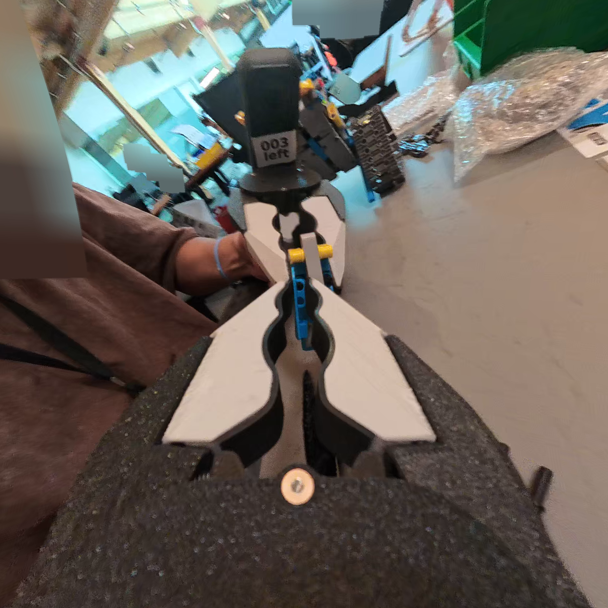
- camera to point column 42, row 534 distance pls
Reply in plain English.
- Looks like 0.216 m.
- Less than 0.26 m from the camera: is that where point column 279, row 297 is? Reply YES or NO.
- YES
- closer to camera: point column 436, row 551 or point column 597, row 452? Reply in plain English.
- Point column 436, row 551 is nearer the lens.
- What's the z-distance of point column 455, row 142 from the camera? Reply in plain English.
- About 0.299 m.
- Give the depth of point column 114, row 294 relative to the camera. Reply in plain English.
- Looks like 0.350 m.
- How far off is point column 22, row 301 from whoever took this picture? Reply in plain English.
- Looks like 0.276 m.
